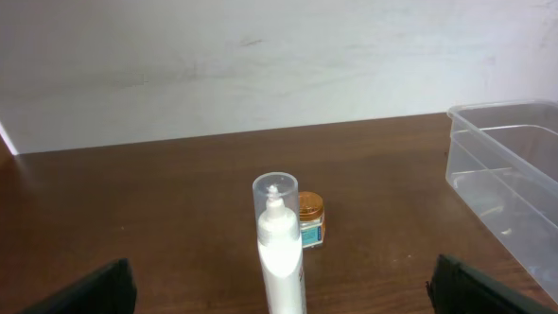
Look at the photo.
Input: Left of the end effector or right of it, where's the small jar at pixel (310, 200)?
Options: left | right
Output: right
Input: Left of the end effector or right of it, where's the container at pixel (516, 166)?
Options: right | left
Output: right
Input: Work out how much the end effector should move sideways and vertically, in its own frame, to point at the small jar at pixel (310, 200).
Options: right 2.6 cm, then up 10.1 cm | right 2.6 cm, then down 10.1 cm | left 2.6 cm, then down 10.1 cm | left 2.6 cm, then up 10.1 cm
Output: right 2.6 cm, then down 10.1 cm
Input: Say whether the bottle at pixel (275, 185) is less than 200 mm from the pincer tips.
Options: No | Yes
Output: Yes
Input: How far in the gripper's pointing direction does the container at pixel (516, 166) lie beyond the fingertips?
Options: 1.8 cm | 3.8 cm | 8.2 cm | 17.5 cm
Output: 17.5 cm
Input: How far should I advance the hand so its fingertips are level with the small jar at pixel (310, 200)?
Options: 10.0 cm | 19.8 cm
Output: 19.8 cm
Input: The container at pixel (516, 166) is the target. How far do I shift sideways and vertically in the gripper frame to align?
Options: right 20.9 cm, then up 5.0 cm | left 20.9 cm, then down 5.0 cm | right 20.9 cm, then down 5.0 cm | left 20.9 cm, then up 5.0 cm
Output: right 20.9 cm, then down 5.0 cm
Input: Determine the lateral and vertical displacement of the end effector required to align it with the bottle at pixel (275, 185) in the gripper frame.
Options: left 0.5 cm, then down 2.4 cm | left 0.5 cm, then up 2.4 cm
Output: left 0.5 cm, then down 2.4 cm
